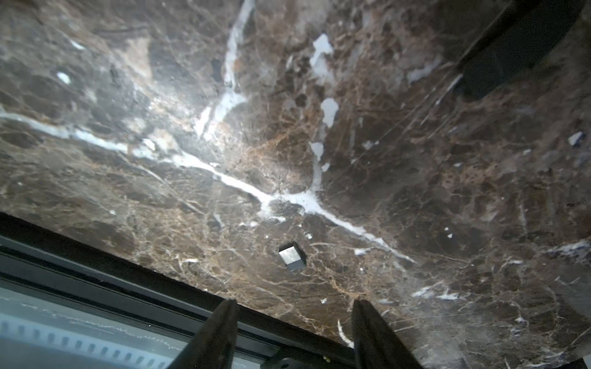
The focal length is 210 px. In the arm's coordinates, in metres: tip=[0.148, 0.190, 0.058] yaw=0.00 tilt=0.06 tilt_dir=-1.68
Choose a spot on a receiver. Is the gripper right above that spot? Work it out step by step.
Receiver: at (291, 256)
Spot straight below the gripper: (294, 229)
Offset right in the picture ≈ -0.002 m
Offset up in the picture ≈ -0.019 m
Picture right, in the arm's axes = (cos(yaw), sin(yaw)) = (cos(0.00), sin(0.00)) = (1.000, 0.000)
Picture up, in the arm's axes = (-sin(yaw), cos(yaw)) = (0.000, 1.000)
Move = offset right * picture right + offset up * picture up = -0.002 * (1.000, 0.000) + (-0.019) * (0.000, 1.000) = (-0.002, -0.019) m
Goal = tip + move = (0.148, 0.190) + (-0.002, -0.019) = (0.146, 0.171) m
Length of the move = sqrt((-0.002)^2 + (-0.019)^2) = 0.019 m
Lined up (within 0.02 m)? 0.019 < 0.02, so yes
